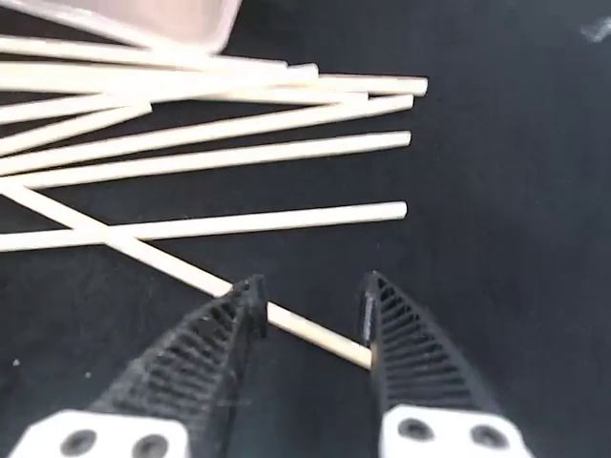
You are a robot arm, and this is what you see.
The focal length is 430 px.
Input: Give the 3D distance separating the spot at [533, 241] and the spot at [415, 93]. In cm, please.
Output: 8.6 cm
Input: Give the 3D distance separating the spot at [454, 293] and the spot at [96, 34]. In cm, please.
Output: 18.8 cm
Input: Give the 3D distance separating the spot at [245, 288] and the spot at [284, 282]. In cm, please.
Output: 4.7 cm
